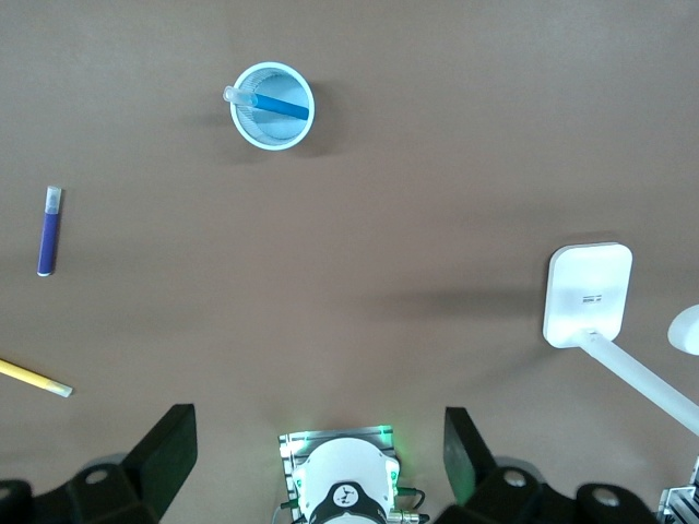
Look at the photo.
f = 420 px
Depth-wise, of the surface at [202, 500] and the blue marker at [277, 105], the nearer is the blue marker at [277, 105].
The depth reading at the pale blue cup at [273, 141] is 20.3 inches.
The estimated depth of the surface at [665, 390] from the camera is 19.3 inches.
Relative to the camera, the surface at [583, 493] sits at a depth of 3.9 inches.
